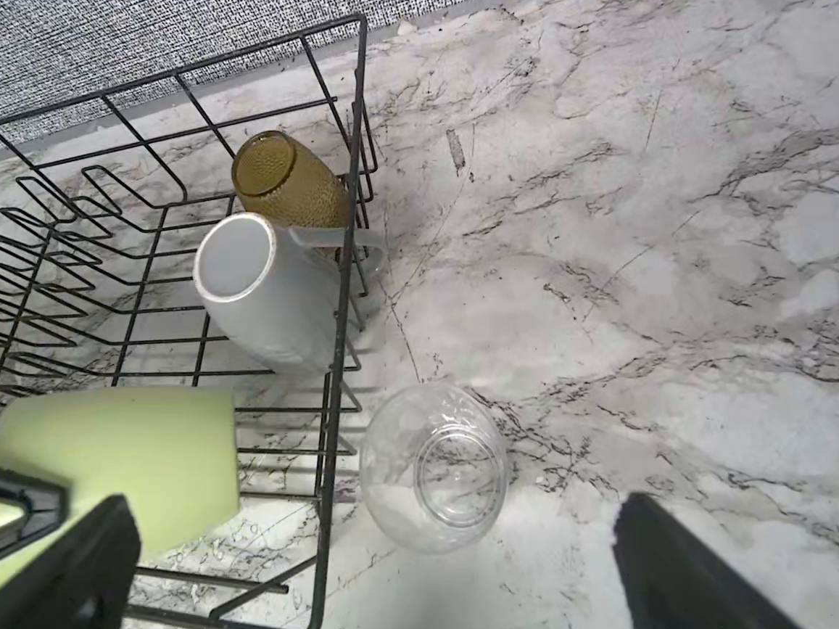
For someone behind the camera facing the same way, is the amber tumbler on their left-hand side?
Yes.
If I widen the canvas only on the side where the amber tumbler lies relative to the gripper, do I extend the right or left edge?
Left.
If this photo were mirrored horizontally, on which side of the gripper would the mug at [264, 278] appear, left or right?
Right.
